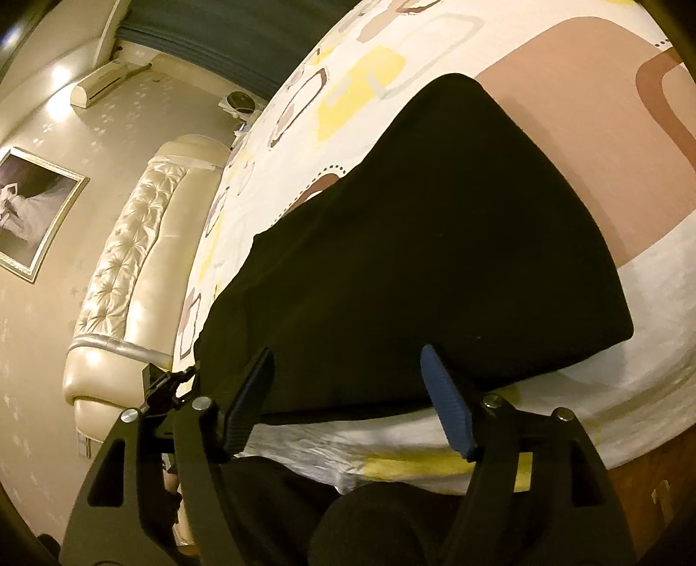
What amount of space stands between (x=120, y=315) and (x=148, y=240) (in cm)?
44.9

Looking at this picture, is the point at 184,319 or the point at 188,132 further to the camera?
the point at 188,132

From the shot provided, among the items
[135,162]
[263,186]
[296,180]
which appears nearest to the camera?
[296,180]

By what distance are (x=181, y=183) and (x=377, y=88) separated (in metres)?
1.592

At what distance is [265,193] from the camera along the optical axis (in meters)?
0.487

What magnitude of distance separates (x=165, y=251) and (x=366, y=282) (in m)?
1.379

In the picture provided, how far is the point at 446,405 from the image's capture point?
0.079 meters

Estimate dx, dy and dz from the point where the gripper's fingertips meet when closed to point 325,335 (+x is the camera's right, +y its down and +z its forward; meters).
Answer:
(-0.016, -0.002, 0.034)

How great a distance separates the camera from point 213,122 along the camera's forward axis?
2.123 meters

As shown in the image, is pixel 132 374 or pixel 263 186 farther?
pixel 132 374

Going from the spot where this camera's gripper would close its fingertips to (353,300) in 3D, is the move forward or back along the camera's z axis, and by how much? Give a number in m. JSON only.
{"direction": "forward", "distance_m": 0.025}

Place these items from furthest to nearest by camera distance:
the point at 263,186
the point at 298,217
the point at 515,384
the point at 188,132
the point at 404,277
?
the point at 188,132 → the point at 263,186 → the point at 298,217 → the point at 404,277 → the point at 515,384

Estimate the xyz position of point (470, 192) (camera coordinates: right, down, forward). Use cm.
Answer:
(5.8, -4.2, 11.2)

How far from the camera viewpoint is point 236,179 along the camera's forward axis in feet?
3.141

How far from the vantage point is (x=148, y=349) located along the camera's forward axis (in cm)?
88.2

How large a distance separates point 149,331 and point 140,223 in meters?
0.665

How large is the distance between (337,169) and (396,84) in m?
0.123

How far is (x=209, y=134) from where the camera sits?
2.027 metres

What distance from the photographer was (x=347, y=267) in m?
0.167

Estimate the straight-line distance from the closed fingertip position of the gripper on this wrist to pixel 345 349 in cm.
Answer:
2.0

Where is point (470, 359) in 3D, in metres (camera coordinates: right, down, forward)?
(0.049, 0.031, 0.096)

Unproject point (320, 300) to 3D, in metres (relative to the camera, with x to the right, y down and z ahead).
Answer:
(-0.019, 0.013, 0.178)

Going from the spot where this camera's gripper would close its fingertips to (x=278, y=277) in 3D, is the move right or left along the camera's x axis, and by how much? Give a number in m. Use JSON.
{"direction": "left", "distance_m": 0.064}

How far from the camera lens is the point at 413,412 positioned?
12.9cm

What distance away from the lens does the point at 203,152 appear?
153.3cm

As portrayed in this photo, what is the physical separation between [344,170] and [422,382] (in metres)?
0.221

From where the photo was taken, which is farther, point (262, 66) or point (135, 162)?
point (262, 66)
